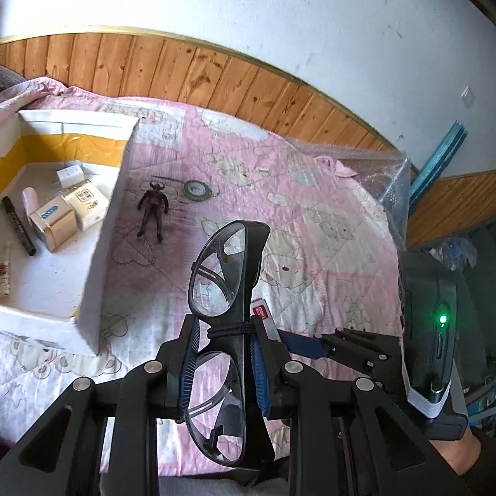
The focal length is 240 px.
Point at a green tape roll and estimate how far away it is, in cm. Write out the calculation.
Position in the image: (196, 189)
Edge pixels: (182, 190), (212, 190)
Span in pixels = 212 − 182 = 30 px
Actual span ≈ 5.7 cm
Depth = focal length × actual span ÷ span in pixels = 240 × 5.7 ÷ 30 = 45.6 cm
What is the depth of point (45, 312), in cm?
22.6
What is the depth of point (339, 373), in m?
0.330
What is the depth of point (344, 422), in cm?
6.1
